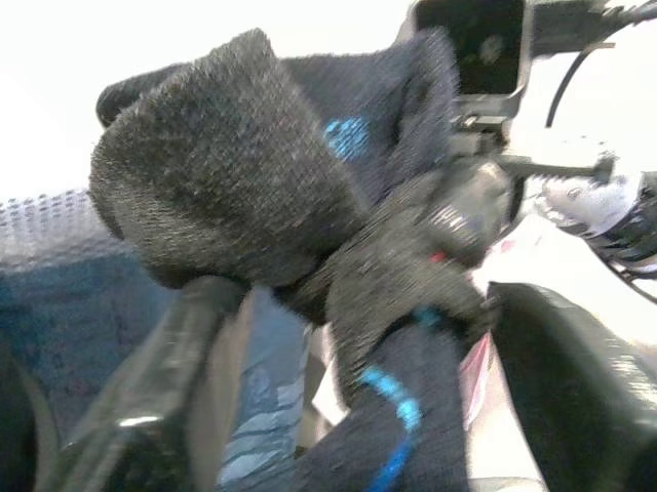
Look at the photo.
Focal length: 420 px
Which of the sock located at (226, 175) and the spot at (488, 86) is at the front, depth-wise? Reply in plain English.
From the camera's viewpoint, the closer of the sock located at (226, 175) and the spot at (488, 86) is the sock located at (226, 175).
Which of the spot at (203, 42) and the spot at (492, 210) is the camera farther from? Reply in plain English.
Comparing the spot at (203, 42) with the spot at (492, 210), the object at greater depth is the spot at (203, 42).
Compute the norm of the vector from the spot at (488, 86) to the spot at (421, 383). I need it in centimetres. Roughly is fine. Reply in plain English.
Measured in 3D, the distance from the spot at (488, 86) to the spot at (421, 383) is 12 cm.
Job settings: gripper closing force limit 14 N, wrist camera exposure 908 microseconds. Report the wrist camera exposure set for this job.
908 microseconds
Can you measure the sock located at (226, 175) to the spot at (323, 210)? I need it in centimetres. Roughly is fine. Reply in plain English.
From the sock located at (226, 175) to the spot at (323, 210) it is 2 cm.
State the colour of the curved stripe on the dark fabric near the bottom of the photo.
The curved stripe is bright blue.
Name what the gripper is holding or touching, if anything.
Bunched dark knitted fabric
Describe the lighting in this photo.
The lighting is bright, with the background washed out to white in places.
